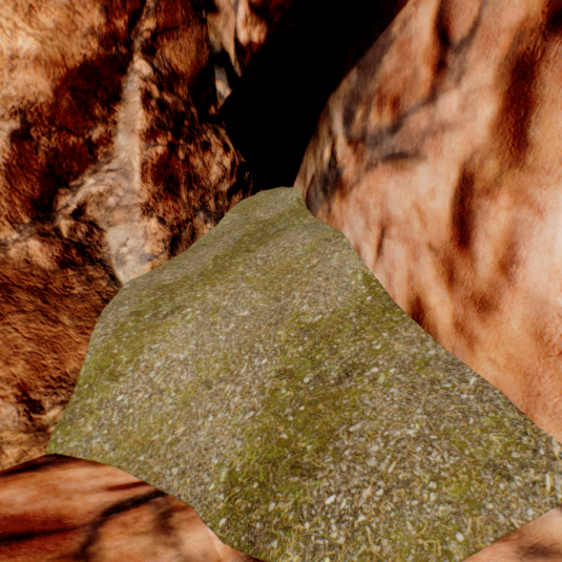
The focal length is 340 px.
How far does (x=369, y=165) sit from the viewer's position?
5095 millimetres

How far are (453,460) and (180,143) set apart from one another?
7213mm

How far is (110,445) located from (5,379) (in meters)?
1.53

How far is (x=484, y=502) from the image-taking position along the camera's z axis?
2320mm

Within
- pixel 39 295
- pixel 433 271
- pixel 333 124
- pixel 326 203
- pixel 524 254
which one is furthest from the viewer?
pixel 326 203

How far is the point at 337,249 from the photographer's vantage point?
5735 mm

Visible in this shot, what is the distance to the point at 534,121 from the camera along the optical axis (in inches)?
103

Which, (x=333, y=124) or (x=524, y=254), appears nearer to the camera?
(x=524, y=254)

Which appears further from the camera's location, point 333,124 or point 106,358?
point 333,124

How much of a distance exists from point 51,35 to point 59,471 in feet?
19.1

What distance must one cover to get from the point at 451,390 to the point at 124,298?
565cm

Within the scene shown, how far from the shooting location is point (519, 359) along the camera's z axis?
279cm

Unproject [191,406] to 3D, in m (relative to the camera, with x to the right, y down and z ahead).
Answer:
(-1.14, 1.61, 4.24)

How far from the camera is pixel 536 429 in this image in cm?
264

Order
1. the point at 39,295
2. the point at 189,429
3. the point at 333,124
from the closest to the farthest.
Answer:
1. the point at 189,429
2. the point at 39,295
3. the point at 333,124

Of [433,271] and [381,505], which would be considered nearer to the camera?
[381,505]

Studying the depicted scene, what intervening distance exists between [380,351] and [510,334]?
1.40 meters

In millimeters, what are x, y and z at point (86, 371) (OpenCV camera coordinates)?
(-2924, 1374, 5042)

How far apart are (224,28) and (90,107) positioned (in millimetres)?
3117

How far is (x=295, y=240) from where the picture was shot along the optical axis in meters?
6.41

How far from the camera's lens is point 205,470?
3577mm

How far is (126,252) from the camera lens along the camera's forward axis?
696 cm

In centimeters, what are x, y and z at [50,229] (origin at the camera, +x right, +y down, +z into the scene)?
(-395, -87, 589)
